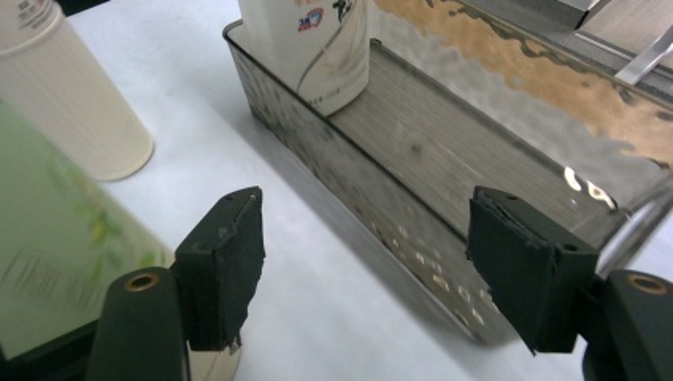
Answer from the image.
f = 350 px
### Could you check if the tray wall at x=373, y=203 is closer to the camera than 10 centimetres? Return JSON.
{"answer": false}

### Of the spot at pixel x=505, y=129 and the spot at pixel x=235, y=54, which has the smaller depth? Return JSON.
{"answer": "spot at pixel x=235, y=54"}

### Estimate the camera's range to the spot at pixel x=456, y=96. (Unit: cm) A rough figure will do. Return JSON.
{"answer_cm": 30}

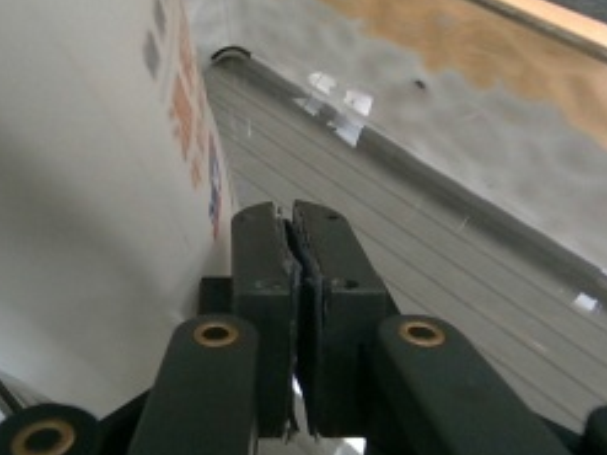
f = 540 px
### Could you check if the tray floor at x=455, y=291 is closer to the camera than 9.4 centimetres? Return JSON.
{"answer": false}

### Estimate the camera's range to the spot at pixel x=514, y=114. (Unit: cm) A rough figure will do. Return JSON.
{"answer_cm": 17}

